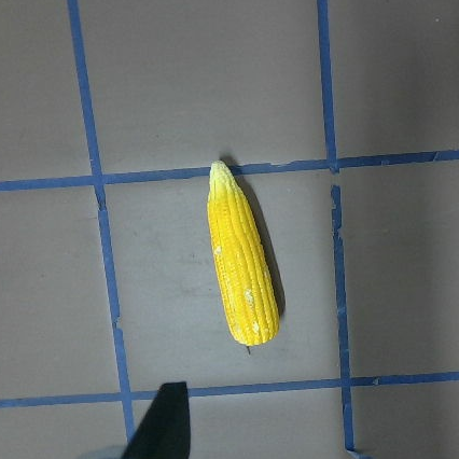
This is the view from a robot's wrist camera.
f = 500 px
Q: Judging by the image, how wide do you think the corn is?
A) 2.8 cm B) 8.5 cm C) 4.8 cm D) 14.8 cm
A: C
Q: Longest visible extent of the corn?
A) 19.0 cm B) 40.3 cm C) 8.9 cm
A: A
